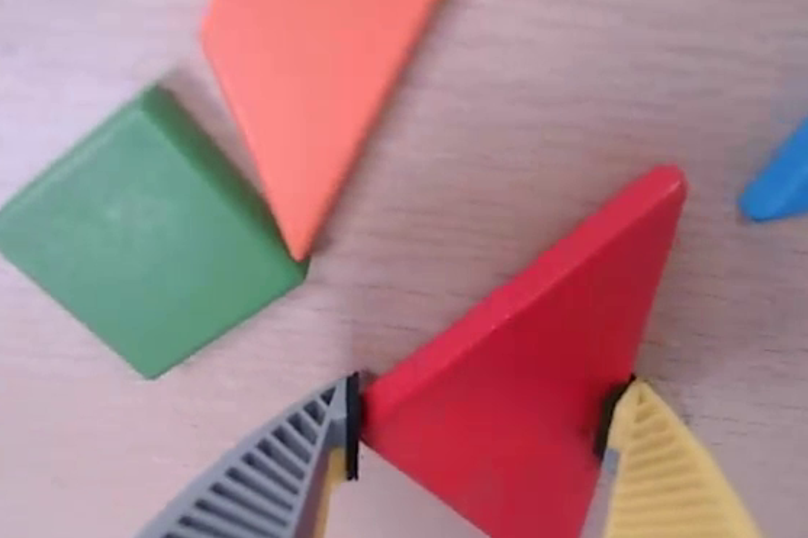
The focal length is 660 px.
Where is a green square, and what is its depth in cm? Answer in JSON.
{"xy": [141, 237], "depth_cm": 9.7}
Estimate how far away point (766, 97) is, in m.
0.092
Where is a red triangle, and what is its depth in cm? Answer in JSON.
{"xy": [524, 395], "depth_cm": 11.8}
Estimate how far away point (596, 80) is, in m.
0.091
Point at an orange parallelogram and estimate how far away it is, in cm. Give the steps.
Pixel: (322, 61)
Edges: (203, 20), (381, 112)
Size in the image = sqrt((381 - 203)^2 + (112 - 20)^2) = 200 px
True size ≈ 2.6 cm
Distance = focal length * true size / size in the image = 660 * 2.6 / 200 = 8.6 cm
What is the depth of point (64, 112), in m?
0.094
